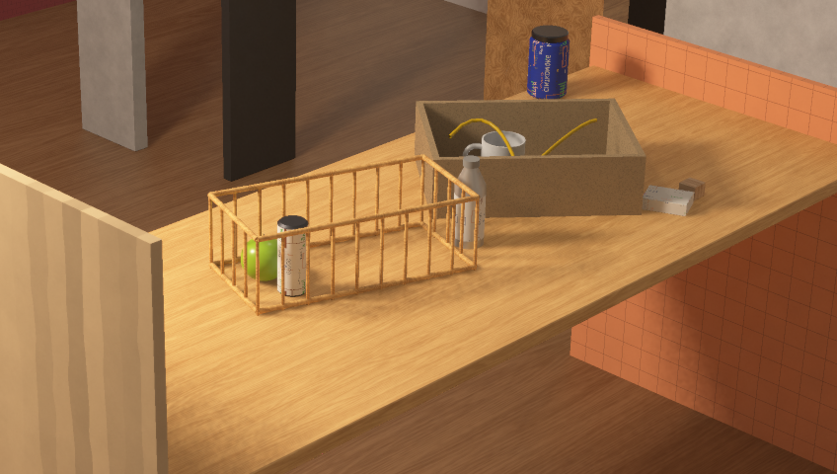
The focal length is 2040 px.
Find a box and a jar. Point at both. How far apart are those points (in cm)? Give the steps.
Box: at (667, 200), depth ~ 386.4 cm
Jar: at (548, 62), depth ~ 435.3 cm
Difference in the image plane ~ 36.0 cm
Depth difference = 435.3 - 386.4 = 48.9 cm
Distance = sqrt(difference in the image plane**2 + depth difference**2) = sqrt(36.0**2 + 48.9**2) = 60.7 cm
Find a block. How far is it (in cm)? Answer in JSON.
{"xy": [693, 187], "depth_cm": 391.7}
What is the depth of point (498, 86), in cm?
585.9
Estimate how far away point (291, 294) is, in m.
3.500
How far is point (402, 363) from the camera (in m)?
3.300
